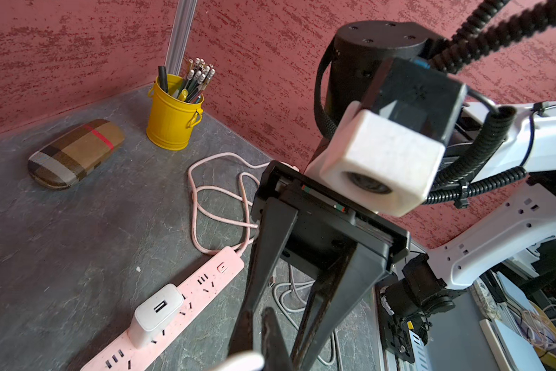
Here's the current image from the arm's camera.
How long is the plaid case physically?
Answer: Approx. 15.4cm
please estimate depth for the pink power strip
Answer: Approx. 25.6cm
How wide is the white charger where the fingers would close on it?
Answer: Approx. 3.2cm
